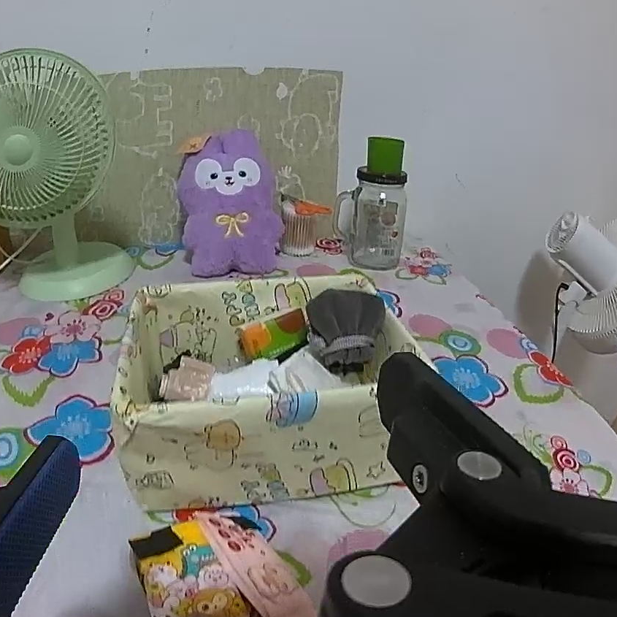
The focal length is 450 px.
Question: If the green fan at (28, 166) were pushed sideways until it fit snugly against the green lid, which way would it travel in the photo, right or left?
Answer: Right

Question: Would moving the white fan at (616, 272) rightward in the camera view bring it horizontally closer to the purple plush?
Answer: No

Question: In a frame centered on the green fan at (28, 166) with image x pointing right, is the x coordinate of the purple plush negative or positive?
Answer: Positive

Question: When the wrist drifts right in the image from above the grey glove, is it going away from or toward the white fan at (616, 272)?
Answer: Toward

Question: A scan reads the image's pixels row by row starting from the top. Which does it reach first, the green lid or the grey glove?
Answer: The green lid

